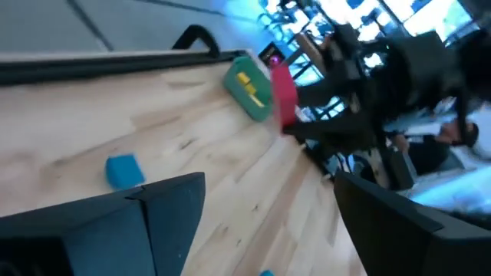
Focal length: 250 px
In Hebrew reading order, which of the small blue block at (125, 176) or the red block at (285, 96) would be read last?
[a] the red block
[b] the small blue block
b

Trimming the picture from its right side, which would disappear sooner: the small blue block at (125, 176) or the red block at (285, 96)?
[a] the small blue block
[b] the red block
b

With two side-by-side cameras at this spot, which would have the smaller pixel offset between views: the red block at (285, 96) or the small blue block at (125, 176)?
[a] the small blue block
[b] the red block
a

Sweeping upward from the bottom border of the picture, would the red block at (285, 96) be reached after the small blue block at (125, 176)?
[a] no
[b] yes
b

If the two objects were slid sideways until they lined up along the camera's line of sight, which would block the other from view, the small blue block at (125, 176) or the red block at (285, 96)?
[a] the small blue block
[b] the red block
b

